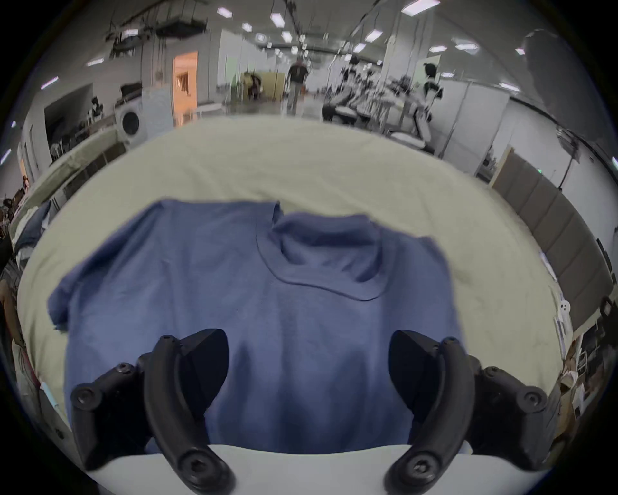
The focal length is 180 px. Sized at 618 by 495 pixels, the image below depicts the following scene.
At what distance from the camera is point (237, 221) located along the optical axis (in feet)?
0.63

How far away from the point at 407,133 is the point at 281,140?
8.302 feet

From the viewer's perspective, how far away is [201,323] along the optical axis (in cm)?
11.9

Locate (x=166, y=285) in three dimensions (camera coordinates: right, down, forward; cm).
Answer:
(-13.0, 3.3, 13.2)

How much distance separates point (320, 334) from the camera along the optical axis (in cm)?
12.7

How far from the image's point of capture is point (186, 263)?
0.15 metres

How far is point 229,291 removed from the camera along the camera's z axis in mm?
141

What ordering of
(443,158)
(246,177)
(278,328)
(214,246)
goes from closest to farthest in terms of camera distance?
1. (278,328)
2. (214,246)
3. (246,177)
4. (443,158)

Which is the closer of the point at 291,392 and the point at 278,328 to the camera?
the point at 291,392

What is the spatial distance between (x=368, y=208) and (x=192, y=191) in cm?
26.4

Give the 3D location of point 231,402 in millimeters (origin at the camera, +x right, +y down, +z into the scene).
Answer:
(-49, 97, 82)

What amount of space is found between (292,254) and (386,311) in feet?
0.33

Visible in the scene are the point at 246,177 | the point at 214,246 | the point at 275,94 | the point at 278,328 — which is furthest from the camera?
the point at 275,94

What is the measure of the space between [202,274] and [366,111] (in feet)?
17.93

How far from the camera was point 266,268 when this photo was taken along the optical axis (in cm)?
15.9

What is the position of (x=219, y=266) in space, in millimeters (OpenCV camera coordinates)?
(-83, 16, 155)

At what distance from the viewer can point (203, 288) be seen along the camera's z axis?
0.451 ft

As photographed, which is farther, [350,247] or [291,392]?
[350,247]

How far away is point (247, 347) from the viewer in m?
0.11

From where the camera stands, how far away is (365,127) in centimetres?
345.8

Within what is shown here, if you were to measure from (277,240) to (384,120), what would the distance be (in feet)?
15.69

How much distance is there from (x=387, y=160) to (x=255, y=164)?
1.209 feet
